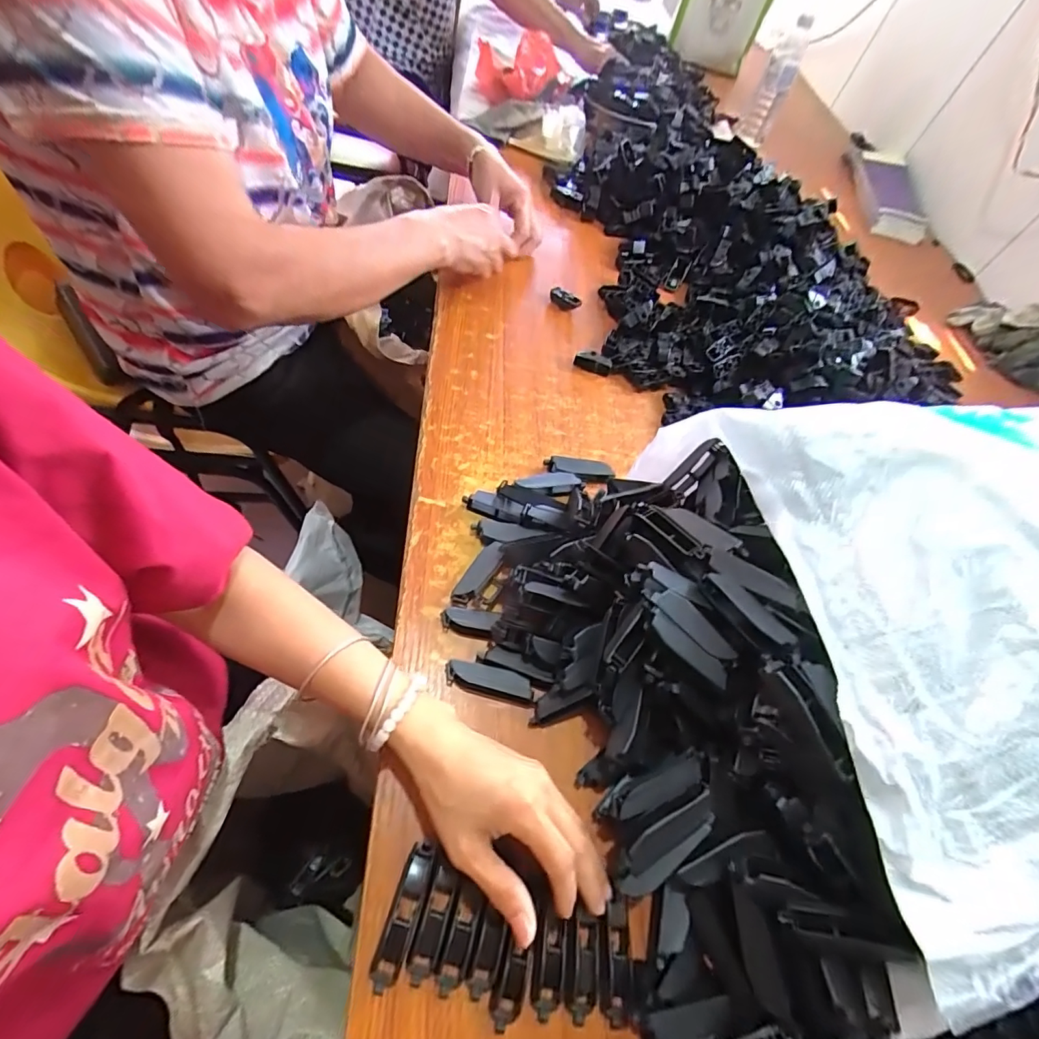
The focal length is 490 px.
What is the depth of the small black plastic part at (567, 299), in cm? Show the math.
Endpoints: (550, 289), (579, 307)
Real size ≈ 4.8 cm
Size in the image = √((579 - 550)² + (307 - 289)²) = 34 px
Distance = focal length · real size / size in the image = 490 · 4.8 / 34 = 69.2 cm
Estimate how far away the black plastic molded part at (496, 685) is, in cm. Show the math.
Endpoints: (445, 667), (535, 693)
Real size ≈ 7.4 cm
Size in the image = √((535 - 445)² + (693 - 667)²) = 94 px
Distance = focal length · real size / size in the image = 490 · 7.4 / 94 = 38.6 cm
